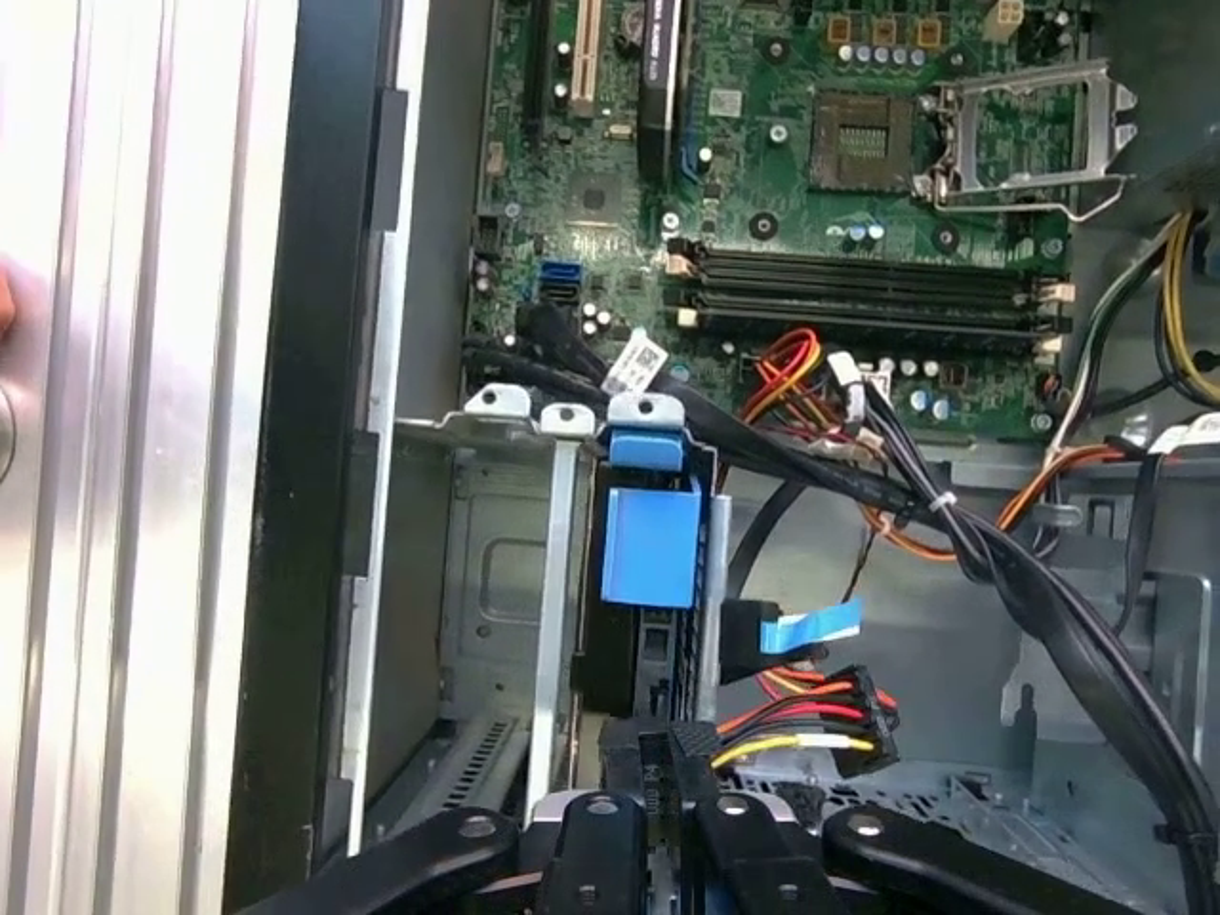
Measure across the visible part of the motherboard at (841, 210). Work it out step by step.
Physical size ≈ 24.4 cm
Opposite edges: (479, 188), (1069, 224)
Apparent size = √((1069 - 479)² + (224 - 188)²) = 591 px
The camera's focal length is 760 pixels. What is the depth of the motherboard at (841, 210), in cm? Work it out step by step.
Depth = focal length · physical size / apparent size = 760 · 24.4 / 591 = 31.4 cm
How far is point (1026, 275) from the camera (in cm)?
30.1
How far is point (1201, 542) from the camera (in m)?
0.22
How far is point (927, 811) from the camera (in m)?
0.30
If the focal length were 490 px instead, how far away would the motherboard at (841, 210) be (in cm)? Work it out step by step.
Depth = focal length · physical size / apparent size = 490 · 24.4 / 591 = 20.2 cm
